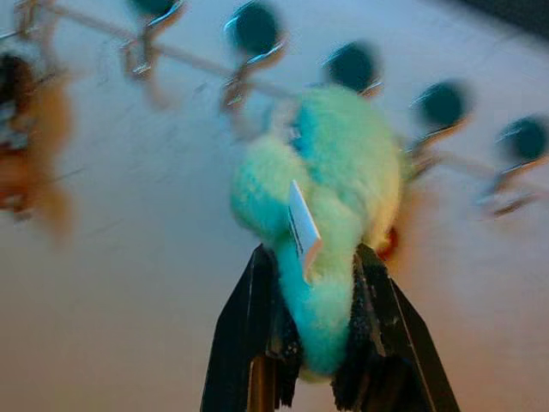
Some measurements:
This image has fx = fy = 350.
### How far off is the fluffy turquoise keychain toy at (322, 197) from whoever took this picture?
0.085 metres.

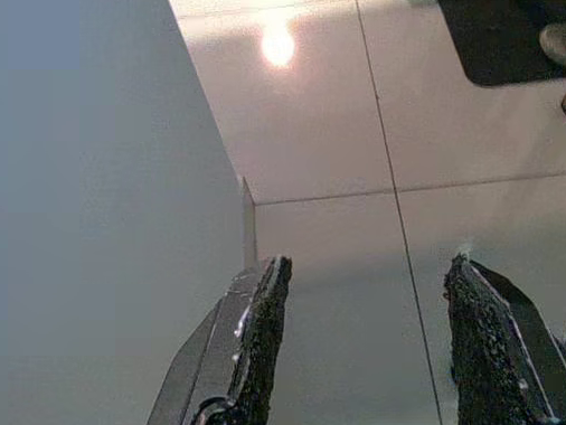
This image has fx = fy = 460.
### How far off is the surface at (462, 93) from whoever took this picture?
0.968 metres.

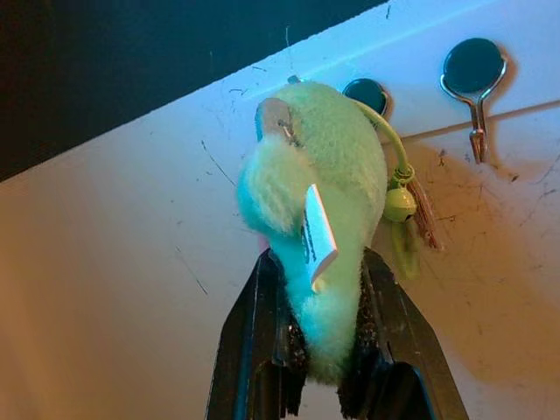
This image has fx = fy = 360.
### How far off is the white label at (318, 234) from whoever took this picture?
0.071 metres.

